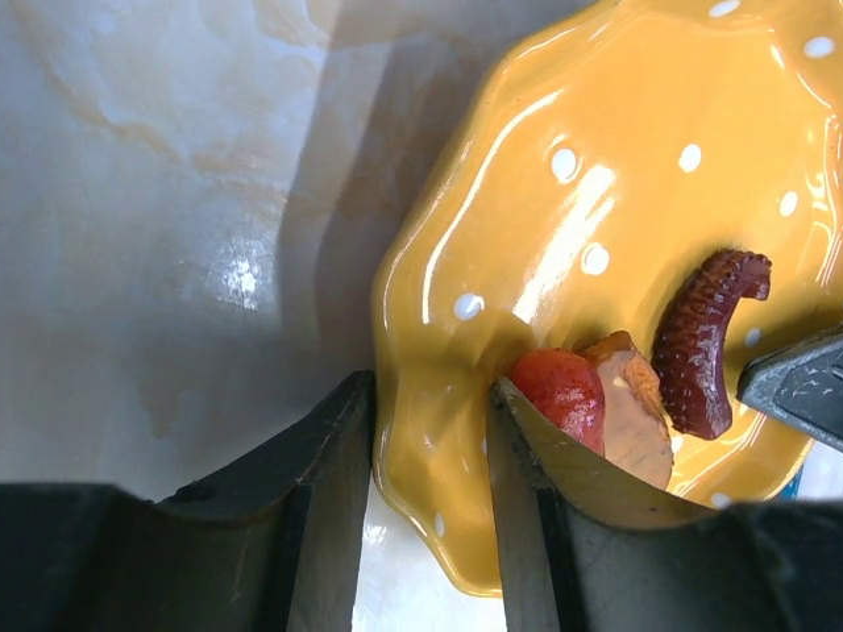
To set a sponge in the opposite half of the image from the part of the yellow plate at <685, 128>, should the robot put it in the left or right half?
Left
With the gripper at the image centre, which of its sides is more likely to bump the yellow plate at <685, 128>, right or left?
Right
